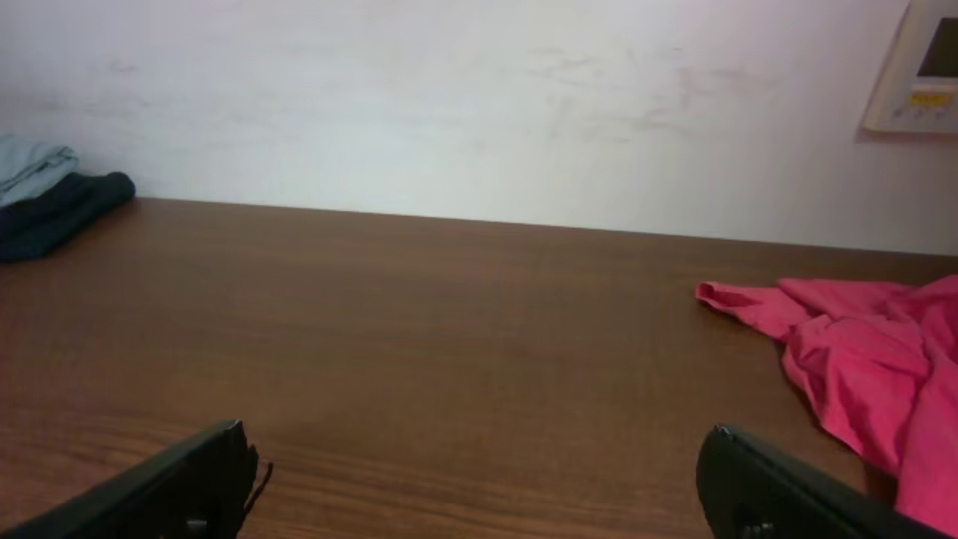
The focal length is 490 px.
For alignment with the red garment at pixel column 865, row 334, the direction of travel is right.
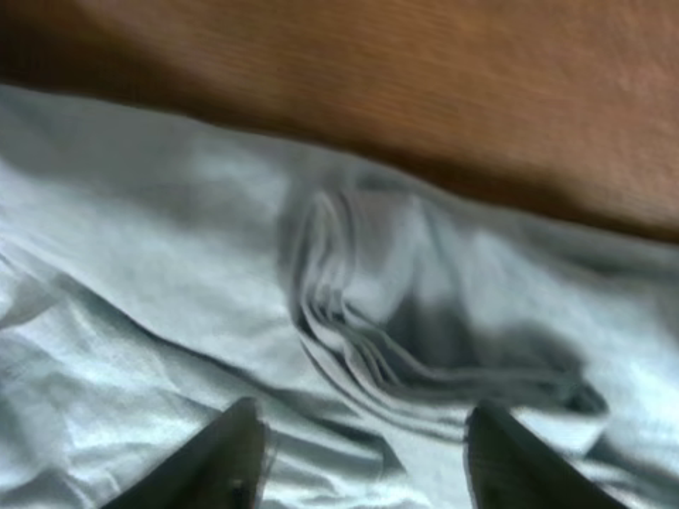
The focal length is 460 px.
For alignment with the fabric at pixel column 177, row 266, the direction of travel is left.
